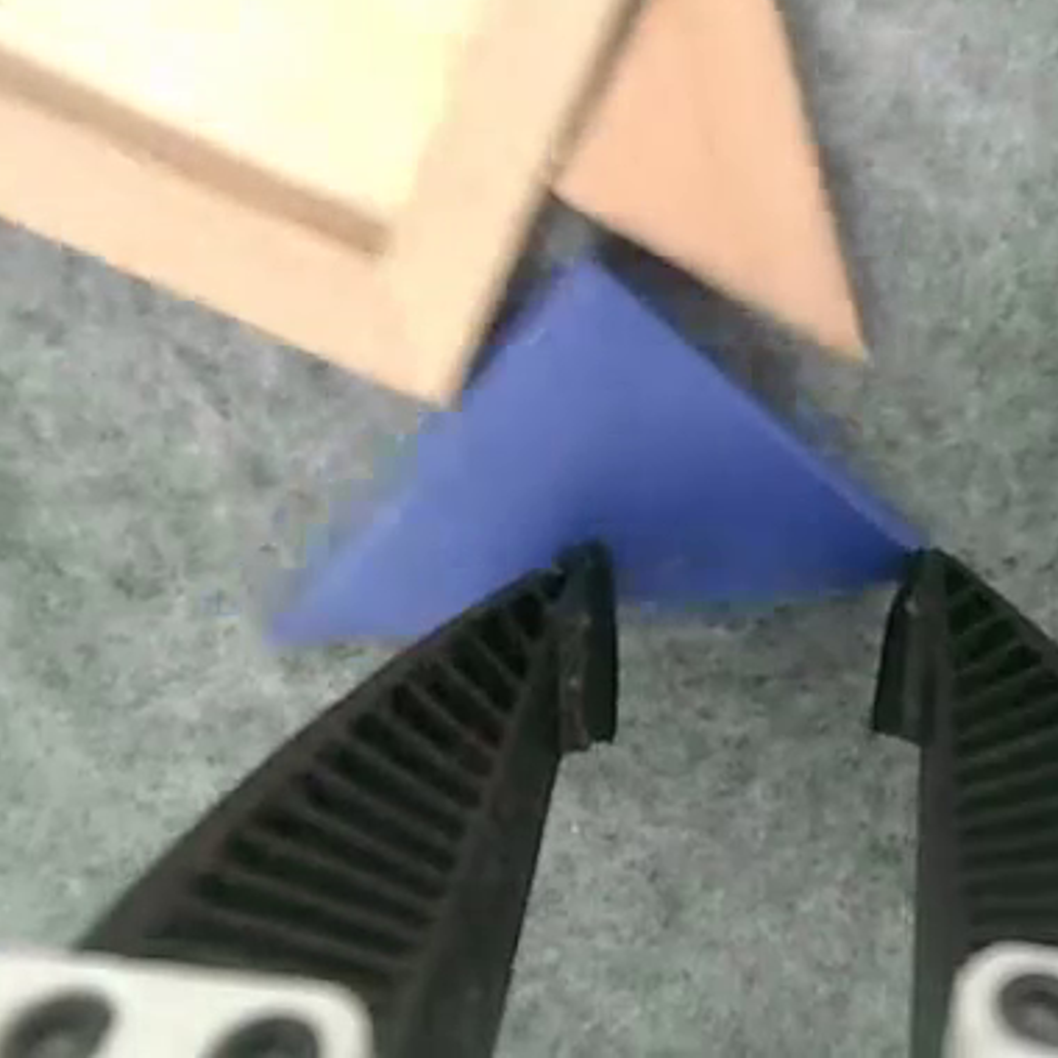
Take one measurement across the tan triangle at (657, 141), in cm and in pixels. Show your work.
True size ≈ 2.3 cm
Edge pixels: (566, 165), (803, 103)
Size in pixels = √((803 − 566)² + (165 − 103)²) = 245 px
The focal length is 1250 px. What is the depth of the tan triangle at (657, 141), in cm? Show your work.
Distance = focal length × true size / size in pixels = 1250 × 2.3 / 245 = 11.7 cm
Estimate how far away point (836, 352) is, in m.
0.13
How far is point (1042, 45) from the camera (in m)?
0.12
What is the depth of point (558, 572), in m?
0.12
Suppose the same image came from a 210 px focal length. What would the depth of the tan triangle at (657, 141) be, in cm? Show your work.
Distance = focal length × true size / size in pixels = 210 × 2.3 / 245 = 2.0 cm
